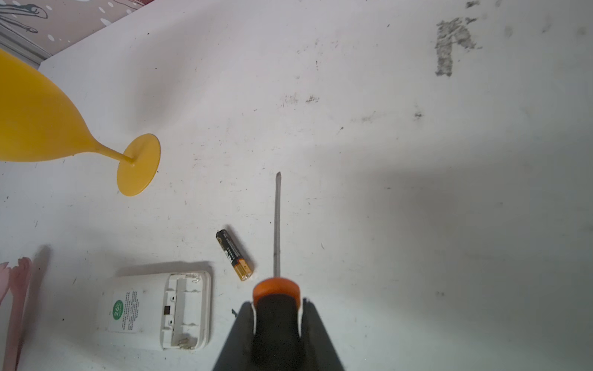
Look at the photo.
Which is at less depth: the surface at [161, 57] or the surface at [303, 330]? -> surface at [303, 330]
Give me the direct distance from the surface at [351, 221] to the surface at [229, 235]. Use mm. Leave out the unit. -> 103
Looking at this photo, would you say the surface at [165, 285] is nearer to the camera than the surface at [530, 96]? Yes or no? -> No.
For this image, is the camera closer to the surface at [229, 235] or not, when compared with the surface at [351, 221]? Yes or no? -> No.
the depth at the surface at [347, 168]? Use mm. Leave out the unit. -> 189
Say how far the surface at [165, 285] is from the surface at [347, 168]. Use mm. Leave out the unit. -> 172
